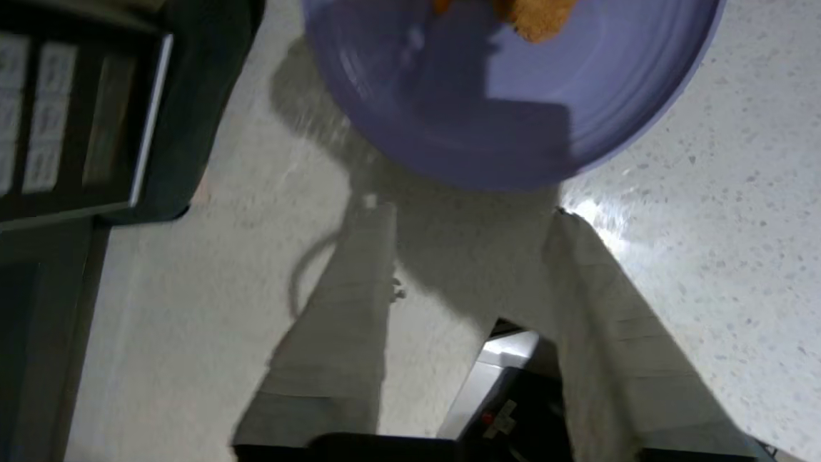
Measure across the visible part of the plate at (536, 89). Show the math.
Real span ≈ 17.4 cm
Endpoints: (328, 89), (684, 89)
Span in pixels = 684 − 328 = 356 px
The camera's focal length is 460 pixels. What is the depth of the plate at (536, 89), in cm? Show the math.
Distance from the camera = focal length × real span ÷ span in pixels = 460 × 17.4 ÷ 356 = 22.5 cm
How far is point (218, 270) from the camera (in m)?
0.315
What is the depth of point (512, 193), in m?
0.266
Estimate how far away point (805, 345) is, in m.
0.250
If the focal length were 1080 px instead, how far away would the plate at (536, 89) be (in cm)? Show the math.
Distance from the camera = focal length × real span ÷ span in pixels = 1080 × 17.4 ÷ 356 = 52.8 cm
